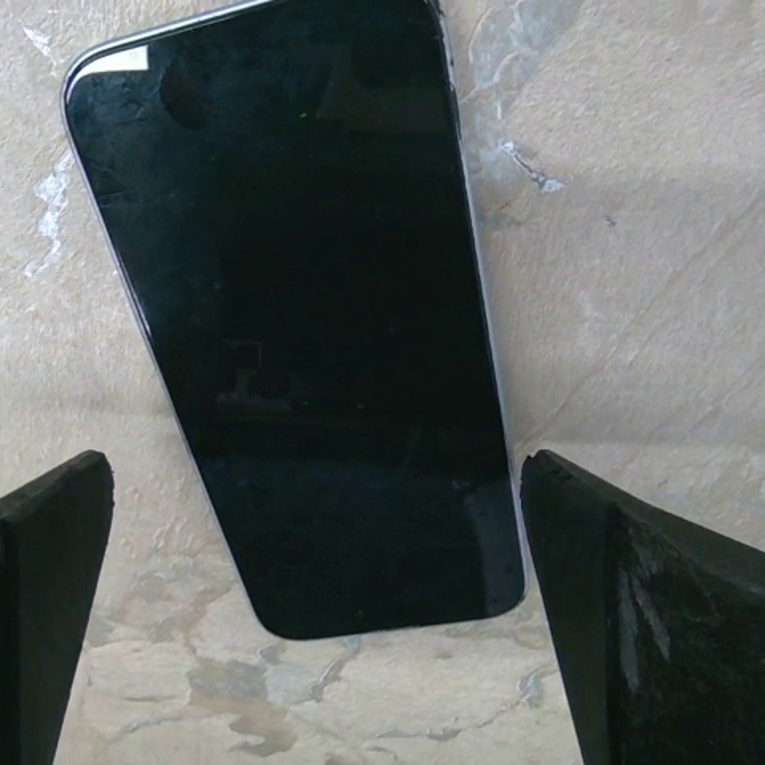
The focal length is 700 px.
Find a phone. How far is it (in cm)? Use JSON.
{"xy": [262, 118], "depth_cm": 12.5}
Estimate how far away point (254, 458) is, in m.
0.158
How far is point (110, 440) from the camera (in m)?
0.170
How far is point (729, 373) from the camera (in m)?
0.148
